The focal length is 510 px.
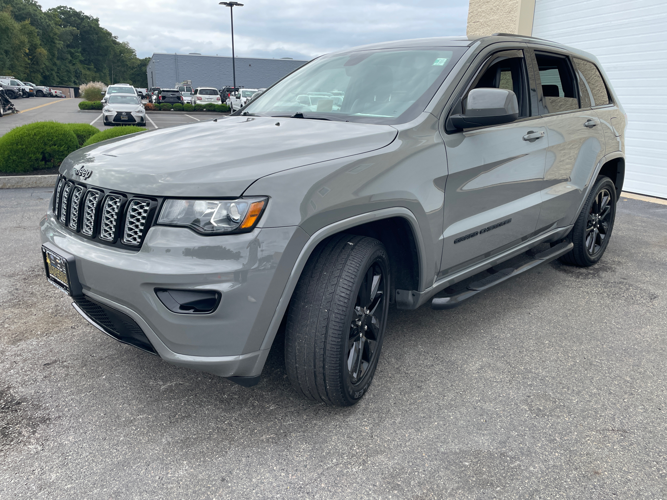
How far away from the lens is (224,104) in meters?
36.5

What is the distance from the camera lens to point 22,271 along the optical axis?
4.20 m

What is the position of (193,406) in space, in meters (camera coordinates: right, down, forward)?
(-0.67, 0.75, 2.45)

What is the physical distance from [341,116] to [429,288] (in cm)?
106

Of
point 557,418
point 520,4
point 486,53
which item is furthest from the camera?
point 520,4

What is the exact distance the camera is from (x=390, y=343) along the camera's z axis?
10.3 feet

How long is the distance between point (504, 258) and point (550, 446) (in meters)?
1.35

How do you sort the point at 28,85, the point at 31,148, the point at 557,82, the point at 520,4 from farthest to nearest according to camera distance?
1. the point at 28,85
2. the point at 520,4
3. the point at 31,148
4. the point at 557,82

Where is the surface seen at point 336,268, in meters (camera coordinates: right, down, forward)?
(0.01, 0.08, 2.18)

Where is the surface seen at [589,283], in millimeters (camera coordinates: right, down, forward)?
(2102, 279, 4211)

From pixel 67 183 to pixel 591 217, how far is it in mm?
3956

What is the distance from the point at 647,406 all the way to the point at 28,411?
2.97m

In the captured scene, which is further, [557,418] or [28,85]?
[28,85]

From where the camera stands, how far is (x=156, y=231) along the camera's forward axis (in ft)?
6.44

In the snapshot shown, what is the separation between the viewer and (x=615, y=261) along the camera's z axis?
4844 millimetres

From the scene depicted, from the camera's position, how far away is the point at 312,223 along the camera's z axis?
2027 millimetres

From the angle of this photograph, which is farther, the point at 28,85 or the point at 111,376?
the point at 28,85

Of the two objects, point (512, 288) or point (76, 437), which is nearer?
point (76, 437)

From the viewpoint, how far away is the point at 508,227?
3189mm

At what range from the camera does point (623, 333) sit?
10.9ft

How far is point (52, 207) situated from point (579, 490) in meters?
2.73

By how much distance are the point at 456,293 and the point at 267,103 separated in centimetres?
175

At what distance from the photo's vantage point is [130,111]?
20.6m
